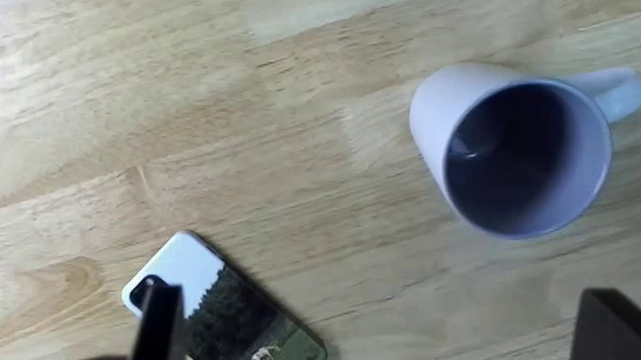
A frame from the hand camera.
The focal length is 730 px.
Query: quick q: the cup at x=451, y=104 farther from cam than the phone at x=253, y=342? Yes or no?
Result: no
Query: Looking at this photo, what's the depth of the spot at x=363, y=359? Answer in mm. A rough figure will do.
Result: 545 mm
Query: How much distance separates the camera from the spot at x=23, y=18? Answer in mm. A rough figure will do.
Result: 461 mm
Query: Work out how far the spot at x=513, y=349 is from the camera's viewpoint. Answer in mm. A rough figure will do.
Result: 551 mm
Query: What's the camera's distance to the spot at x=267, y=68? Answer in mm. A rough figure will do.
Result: 481 mm
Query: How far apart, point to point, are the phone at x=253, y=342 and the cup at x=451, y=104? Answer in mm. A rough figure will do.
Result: 236 mm
